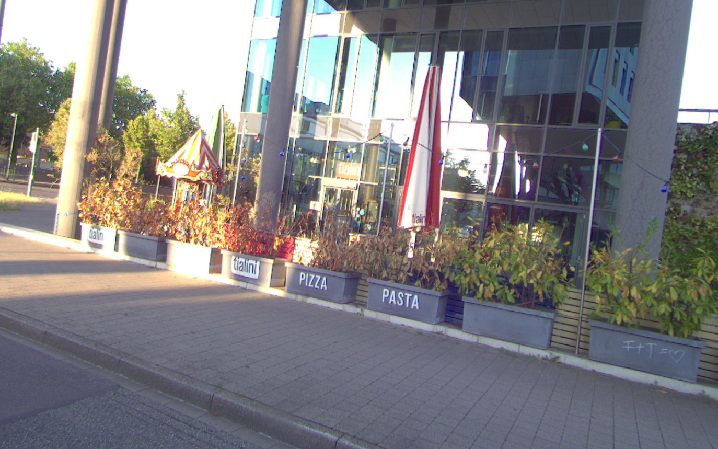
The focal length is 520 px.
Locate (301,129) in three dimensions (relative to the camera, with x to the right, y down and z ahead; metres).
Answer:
(-2.04, -3.20, 17.82)

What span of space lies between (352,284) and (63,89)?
71.5 metres

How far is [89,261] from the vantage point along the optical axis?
28.1 ft

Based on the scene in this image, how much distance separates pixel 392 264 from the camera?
7543 mm

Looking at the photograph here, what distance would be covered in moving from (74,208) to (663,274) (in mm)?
10929

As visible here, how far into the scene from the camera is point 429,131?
10.7 meters

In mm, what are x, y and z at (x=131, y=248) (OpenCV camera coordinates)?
(-4055, 401, 8916)

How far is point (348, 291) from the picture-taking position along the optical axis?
7228 mm

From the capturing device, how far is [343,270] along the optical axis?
25.8 ft

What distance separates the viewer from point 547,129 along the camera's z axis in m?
14.4

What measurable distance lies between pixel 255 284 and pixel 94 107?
6409 mm

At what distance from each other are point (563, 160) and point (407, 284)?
9303 millimetres

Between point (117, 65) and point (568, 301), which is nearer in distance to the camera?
point (568, 301)

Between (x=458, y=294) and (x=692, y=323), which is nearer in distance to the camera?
(x=692, y=323)

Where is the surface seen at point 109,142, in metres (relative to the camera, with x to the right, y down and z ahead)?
(-5.84, -1.84, 11.60)

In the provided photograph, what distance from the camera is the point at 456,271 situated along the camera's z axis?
22.9 feet

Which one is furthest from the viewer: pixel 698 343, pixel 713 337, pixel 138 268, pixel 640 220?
pixel 138 268

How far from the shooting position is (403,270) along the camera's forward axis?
7277 millimetres

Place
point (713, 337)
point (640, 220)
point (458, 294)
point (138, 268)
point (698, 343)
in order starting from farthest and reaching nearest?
point (138, 268) → point (640, 220) → point (458, 294) → point (713, 337) → point (698, 343)

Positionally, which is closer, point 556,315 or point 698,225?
point 556,315

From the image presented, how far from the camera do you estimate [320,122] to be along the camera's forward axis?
17.6 metres

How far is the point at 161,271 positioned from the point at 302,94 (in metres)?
10.7

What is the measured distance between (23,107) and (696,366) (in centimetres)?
6505
